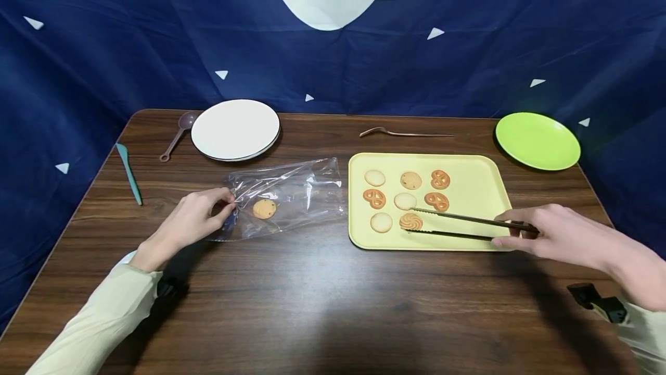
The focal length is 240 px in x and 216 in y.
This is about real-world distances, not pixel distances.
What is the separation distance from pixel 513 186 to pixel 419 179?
19.2cm

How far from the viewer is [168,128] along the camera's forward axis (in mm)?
549

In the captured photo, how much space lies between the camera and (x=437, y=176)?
19.71 inches

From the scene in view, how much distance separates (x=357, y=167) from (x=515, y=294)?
365mm

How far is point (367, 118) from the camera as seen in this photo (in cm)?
58.6

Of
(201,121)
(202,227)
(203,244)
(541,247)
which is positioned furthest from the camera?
(201,121)

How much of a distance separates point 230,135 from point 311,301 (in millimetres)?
381

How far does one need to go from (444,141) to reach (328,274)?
40.5cm

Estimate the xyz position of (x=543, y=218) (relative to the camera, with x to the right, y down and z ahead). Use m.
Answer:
(0.244, 0.042, 0.296)

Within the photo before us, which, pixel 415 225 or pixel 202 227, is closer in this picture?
pixel 202 227

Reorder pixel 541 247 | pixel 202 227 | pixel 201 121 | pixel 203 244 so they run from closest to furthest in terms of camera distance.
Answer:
pixel 541 247
pixel 202 227
pixel 203 244
pixel 201 121

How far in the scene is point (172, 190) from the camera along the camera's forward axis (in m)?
0.47

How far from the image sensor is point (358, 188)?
0.48 m

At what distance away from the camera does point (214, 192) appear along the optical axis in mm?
377

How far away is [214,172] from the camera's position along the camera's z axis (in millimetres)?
490

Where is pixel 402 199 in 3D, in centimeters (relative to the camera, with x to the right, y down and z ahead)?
(11.9, 2.8, 47.4)

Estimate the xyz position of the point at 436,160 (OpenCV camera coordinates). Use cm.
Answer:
(20.3, -6.2, 52.3)

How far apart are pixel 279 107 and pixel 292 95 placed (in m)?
0.05

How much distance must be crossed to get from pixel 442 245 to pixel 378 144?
263mm

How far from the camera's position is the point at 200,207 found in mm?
358

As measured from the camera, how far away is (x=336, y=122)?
0.57 meters
